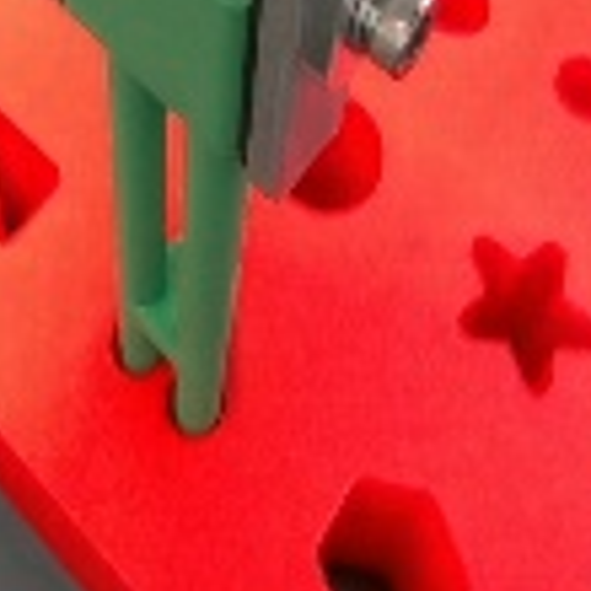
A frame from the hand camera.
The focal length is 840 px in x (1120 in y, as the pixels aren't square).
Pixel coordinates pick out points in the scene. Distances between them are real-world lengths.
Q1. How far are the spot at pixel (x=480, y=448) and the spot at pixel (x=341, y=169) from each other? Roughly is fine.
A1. approximately 89mm

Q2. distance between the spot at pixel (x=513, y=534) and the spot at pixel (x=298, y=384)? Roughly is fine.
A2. approximately 57mm

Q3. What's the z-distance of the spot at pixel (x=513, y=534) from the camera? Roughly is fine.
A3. approximately 217mm

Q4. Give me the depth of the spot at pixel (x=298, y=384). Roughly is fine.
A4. approximately 223mm

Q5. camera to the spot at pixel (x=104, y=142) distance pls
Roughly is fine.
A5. approximately 243mm

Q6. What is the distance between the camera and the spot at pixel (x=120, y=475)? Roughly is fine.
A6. approximately 206mm

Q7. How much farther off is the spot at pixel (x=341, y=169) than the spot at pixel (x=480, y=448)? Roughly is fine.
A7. approximately 58mm

